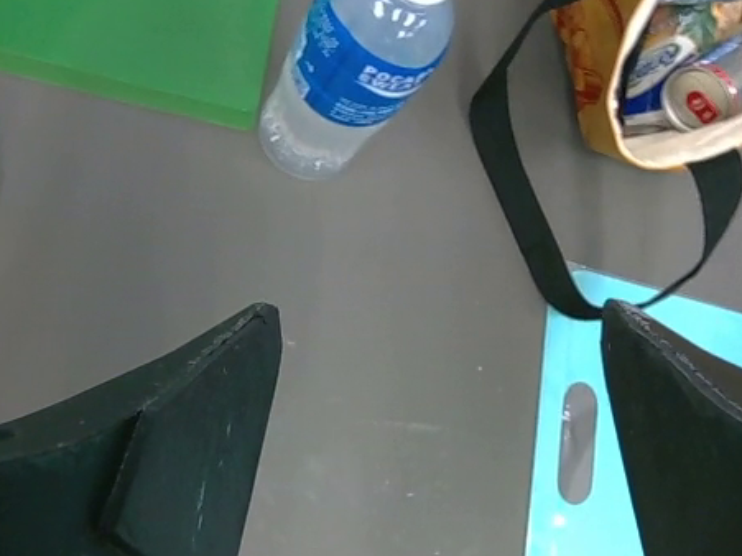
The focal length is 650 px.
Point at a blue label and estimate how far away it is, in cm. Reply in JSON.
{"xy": [347, 84], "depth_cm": 29.2}
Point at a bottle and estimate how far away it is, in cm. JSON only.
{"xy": [377, 30], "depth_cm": 26.4}
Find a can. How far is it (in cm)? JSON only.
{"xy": [731, 79], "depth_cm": 42.5}
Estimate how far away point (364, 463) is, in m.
0.392
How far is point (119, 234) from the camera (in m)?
0.361
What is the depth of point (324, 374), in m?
0.394
